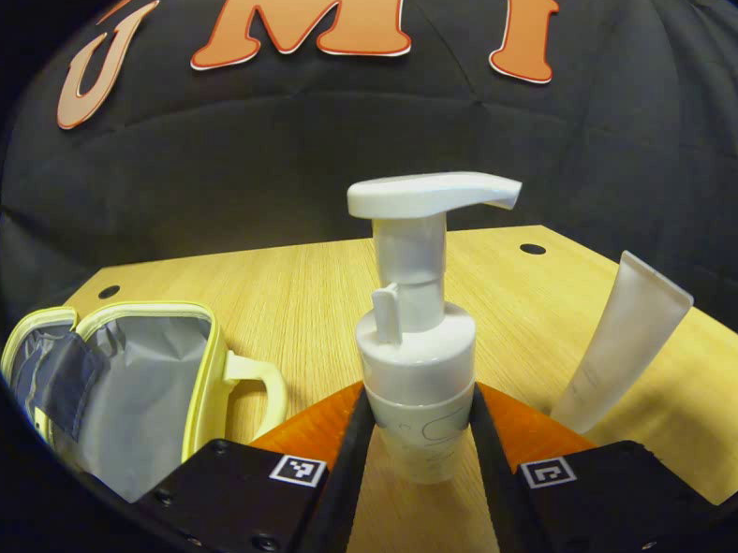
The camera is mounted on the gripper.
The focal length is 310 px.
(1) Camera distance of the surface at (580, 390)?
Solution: 157 mm.
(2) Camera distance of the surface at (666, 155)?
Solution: 411 mm.
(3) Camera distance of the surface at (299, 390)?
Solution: 270 mm.
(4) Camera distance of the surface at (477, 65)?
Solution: 406 mm.
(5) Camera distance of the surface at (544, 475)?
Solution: 53 mm.
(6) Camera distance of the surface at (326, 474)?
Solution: 70 mm.
